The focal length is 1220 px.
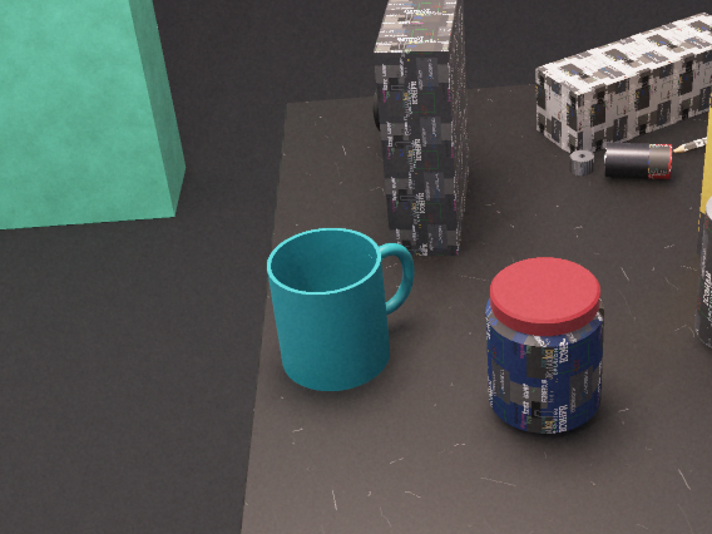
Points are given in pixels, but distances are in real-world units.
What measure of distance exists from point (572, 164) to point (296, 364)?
386 mm

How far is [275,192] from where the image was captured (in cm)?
272.9

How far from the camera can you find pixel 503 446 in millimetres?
898

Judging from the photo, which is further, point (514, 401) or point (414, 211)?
point (414, 211)

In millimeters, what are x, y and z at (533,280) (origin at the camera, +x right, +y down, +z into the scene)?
(128, 9, 879)

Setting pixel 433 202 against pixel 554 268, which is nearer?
pixel 554 268

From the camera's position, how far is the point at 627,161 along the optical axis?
1159 mm

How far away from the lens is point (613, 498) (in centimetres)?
84.7

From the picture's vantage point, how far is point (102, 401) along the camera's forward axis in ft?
7.21

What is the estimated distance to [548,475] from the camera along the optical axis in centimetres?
87.0

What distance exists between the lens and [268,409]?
0.95 meters

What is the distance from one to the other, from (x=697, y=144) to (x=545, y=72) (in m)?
0.17

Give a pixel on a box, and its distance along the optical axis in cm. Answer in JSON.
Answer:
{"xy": [631, 84], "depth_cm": 120.0}

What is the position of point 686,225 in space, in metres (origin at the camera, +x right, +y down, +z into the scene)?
(0.299, -0.038, 1.107)

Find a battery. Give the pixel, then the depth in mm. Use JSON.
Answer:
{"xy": [638, 161], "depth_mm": 1156}

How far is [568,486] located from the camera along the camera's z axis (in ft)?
2.82

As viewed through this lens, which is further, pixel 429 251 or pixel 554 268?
pixel 429 251

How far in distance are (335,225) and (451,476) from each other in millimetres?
352

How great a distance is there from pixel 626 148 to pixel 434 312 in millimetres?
274
